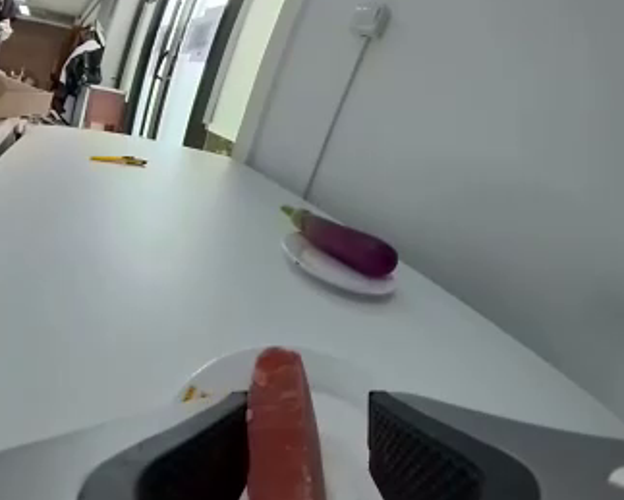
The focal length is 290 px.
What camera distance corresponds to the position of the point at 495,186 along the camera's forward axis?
50.4 centimetres

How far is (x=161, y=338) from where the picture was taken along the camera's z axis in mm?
163

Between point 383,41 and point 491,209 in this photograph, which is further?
point 383,41

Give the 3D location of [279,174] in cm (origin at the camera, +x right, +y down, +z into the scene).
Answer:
(-9.9, -22.9, 86.5)

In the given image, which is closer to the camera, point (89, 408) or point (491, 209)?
point (89, 408)

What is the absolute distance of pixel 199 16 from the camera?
1709mm

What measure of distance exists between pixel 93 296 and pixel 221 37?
191.3 cm

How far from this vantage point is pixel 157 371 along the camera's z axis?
0.141m

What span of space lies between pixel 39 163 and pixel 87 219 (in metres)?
0.217

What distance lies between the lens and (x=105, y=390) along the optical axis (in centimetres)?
11.6

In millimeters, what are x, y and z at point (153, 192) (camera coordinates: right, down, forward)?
(-229, -85, 387)

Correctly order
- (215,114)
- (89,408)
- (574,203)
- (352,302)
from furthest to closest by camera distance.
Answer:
(215,114) > (574,203) > (352,302) > (89,408)

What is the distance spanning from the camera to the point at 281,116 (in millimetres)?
854

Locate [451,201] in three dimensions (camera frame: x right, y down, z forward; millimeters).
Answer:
(283, -99, 561)

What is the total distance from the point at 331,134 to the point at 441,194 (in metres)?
0.335

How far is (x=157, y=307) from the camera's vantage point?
186 mm

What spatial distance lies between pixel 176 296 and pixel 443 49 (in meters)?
0.708

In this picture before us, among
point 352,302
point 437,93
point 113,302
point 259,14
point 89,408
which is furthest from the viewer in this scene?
point 259,14

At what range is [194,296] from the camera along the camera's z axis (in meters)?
0.214

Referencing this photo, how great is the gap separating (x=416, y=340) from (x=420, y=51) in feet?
2.113

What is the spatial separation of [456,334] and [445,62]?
1.875 feet

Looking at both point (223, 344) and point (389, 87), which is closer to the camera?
point (223, 344)

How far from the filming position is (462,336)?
0.317 metres
